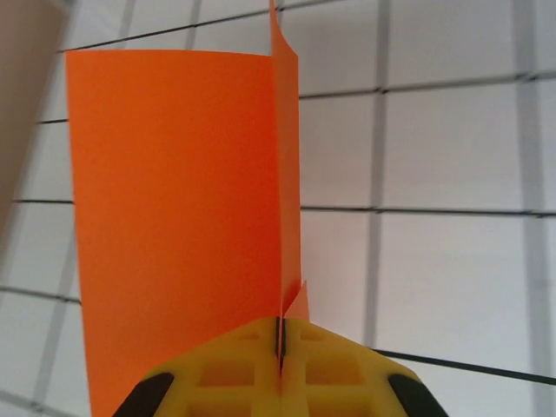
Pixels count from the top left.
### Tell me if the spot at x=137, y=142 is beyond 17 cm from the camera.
no

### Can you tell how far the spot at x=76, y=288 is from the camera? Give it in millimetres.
Its depth is about 341 mm.

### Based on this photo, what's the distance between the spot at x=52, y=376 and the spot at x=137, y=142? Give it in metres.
About 0.311 m.

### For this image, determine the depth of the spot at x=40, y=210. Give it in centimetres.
I'd say 38.7 cm.

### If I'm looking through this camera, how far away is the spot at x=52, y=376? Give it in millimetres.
I'd say 325 mm.

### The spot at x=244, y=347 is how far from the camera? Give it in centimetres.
I'd say 7.5 cm.

